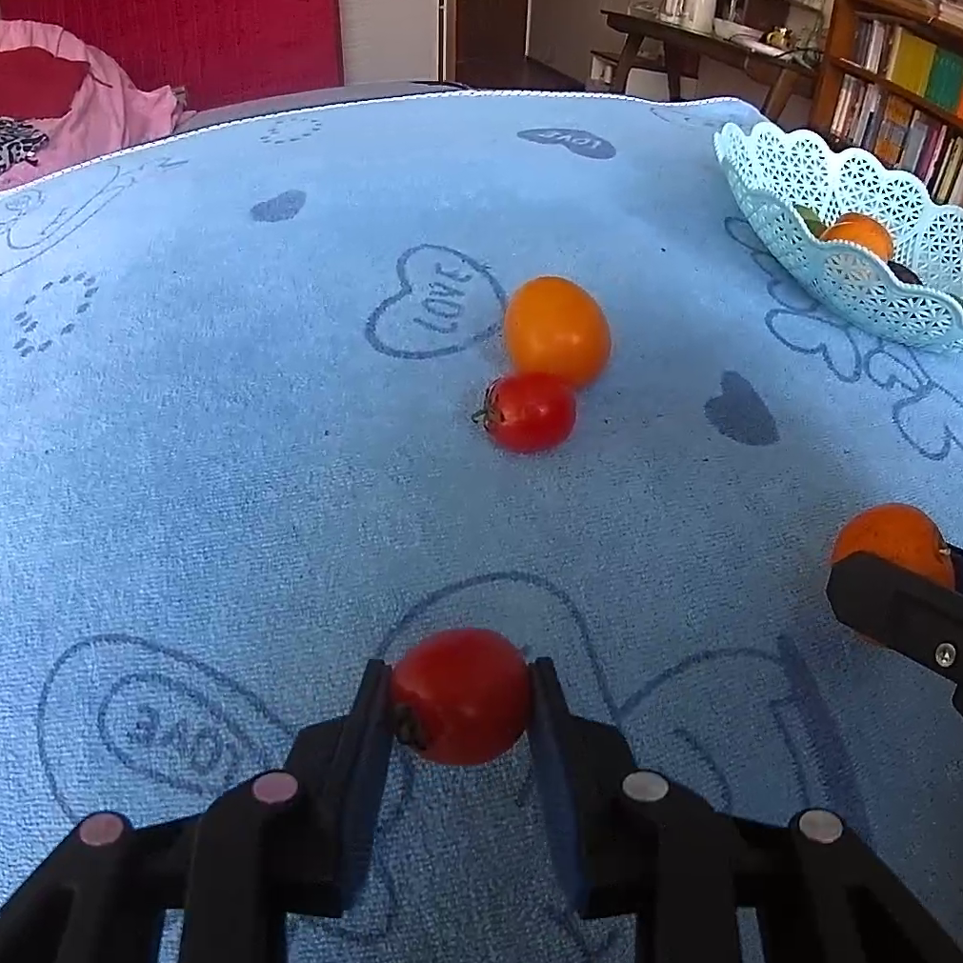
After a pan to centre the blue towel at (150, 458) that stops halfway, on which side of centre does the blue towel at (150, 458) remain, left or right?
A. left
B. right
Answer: A
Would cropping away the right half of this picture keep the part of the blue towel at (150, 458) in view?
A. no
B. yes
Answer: B
